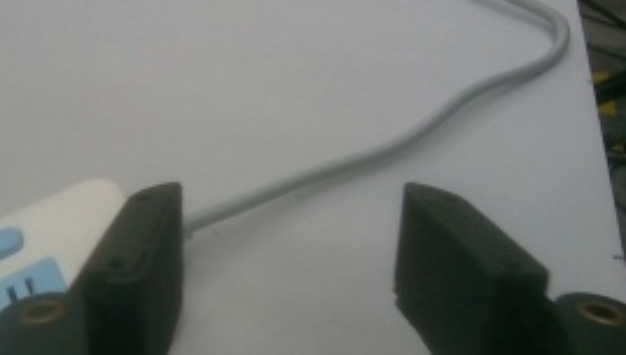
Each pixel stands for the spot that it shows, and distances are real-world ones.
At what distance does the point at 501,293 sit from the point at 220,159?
193mm

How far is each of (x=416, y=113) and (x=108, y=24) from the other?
8.71 inches

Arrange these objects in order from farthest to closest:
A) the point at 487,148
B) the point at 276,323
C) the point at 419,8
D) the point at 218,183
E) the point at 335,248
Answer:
1. the point at 419,8
2. the point at 487,148
3. the point at 218,183
4. the point at 335,248
5. the point at 276,323

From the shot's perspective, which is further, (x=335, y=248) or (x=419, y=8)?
(x=419, y=8)

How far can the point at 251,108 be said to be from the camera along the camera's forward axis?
0.916 ft

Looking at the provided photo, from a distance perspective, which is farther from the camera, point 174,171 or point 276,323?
point 174,171

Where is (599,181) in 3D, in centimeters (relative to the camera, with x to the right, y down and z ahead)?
(12.8, 0.2, 24.6)

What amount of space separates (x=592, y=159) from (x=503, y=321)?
8.25 inches

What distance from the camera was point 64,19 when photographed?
35.0cm

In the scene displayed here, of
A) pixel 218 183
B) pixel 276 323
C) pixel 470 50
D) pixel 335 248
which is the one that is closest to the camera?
pixel 276 323

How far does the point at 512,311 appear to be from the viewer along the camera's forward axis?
7.4 cm

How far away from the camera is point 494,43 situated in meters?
0.325

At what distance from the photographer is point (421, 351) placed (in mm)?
185

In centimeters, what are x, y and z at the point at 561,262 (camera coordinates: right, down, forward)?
(9.7, 3.4, 21.4)

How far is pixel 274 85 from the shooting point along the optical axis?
0.294 m

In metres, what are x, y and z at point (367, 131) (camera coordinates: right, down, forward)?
(0.027, -0.023, 0.267)

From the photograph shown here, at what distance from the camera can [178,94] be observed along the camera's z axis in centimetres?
28.8

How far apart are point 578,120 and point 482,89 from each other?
48 mm

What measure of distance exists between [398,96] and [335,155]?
0.193 ft

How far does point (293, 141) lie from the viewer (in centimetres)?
26.1

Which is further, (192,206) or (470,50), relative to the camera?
(470,50)

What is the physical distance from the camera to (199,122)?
0.270 metres

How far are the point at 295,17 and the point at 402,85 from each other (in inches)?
3.98
